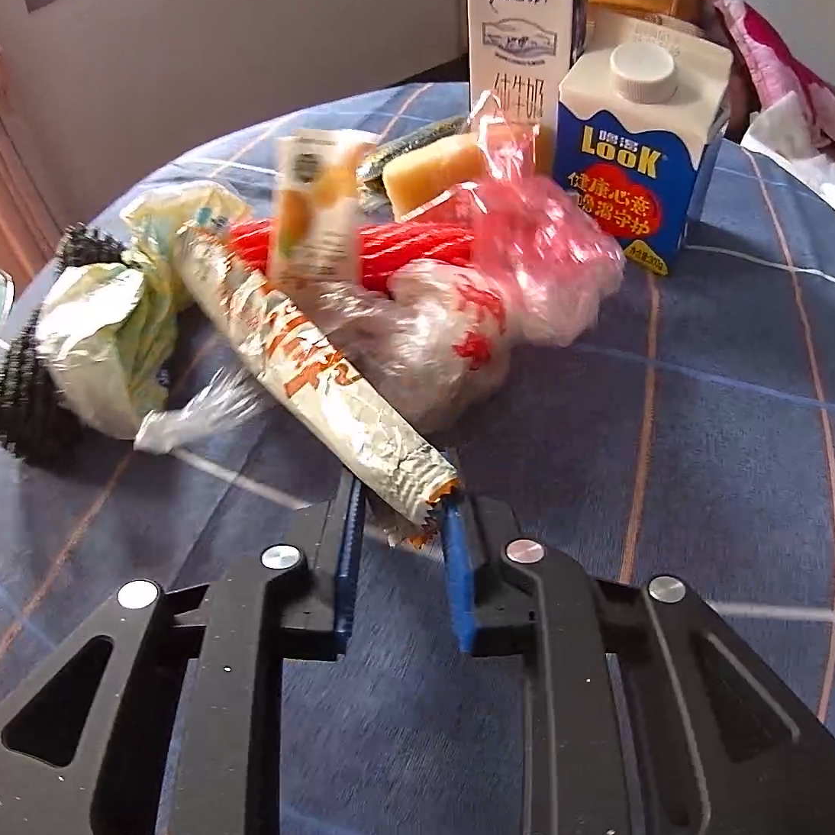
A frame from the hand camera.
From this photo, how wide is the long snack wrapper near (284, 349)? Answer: Approx. 2.1 cm.
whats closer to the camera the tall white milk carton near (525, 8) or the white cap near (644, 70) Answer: The white cap.
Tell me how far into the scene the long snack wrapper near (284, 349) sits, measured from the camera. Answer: Approx. 13.0 cm.
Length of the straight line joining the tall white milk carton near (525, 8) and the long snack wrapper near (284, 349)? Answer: Approx. 18.9 cm.
